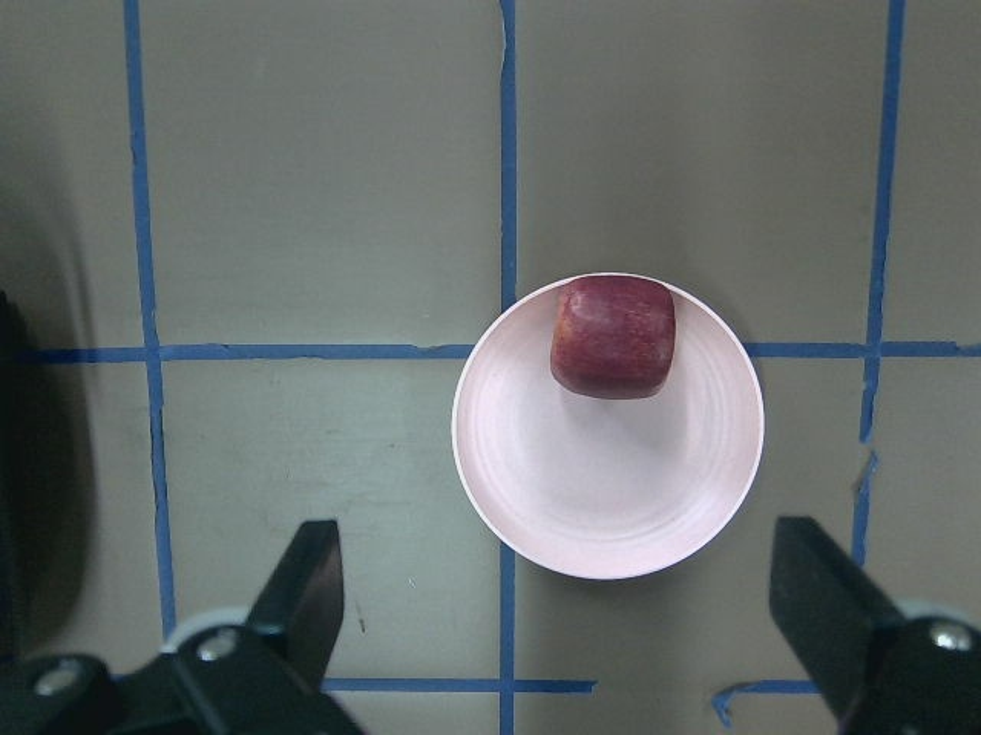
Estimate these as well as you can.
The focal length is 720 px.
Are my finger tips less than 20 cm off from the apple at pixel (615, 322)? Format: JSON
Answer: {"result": false}
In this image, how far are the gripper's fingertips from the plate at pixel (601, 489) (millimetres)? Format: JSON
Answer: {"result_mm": 324}
